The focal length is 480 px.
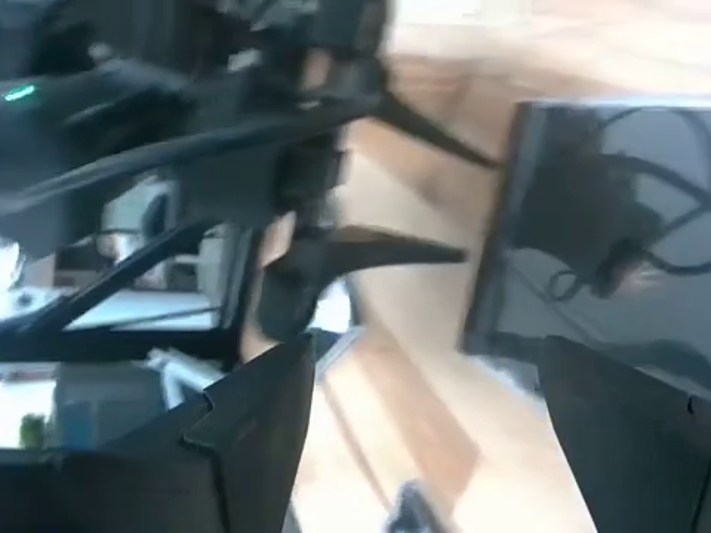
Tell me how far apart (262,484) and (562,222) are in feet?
0.565

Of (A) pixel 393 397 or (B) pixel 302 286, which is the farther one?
(A) pixel 393 397

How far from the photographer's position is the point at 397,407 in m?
0.303

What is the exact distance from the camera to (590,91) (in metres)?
0.195

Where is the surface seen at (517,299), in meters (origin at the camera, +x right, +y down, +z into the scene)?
(0.076, 0.016, 0.222)

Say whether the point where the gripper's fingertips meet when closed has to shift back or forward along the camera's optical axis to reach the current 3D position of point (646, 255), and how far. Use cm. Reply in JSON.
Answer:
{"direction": "forward", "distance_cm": 6.0}

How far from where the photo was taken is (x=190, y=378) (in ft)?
1.911

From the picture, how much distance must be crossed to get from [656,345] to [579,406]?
3.97 inches

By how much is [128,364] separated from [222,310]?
12.9 cm

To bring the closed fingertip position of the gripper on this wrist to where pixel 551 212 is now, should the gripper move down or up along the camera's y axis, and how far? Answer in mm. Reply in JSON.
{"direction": "up", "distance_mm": 43}

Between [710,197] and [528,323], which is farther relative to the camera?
[528,323]

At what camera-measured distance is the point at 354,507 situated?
1.117 ft

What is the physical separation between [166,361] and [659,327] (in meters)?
0.550

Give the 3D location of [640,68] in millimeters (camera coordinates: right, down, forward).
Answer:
(108, -75, 176)

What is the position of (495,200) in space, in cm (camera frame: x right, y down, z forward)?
(7.1, -3.3, 24.0)

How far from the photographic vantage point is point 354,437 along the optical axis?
34.9 cm

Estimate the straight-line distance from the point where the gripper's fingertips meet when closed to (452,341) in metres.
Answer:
0.159

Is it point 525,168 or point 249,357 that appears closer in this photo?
point 525,168

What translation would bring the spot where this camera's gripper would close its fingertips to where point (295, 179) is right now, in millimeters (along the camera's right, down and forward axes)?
(-41, -54, 88)

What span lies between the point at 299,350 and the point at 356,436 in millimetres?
274

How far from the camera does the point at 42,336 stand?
0.533 metres

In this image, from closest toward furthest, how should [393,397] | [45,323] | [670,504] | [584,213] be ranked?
[670,504]
[584,213]
[393,397]
[45,323]

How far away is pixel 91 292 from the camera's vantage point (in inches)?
20.40

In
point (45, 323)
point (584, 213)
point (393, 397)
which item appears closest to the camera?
point (584, 213)

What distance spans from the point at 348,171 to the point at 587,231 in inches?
9.26

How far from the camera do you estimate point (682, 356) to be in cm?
15.5

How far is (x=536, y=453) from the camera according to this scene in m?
0.206
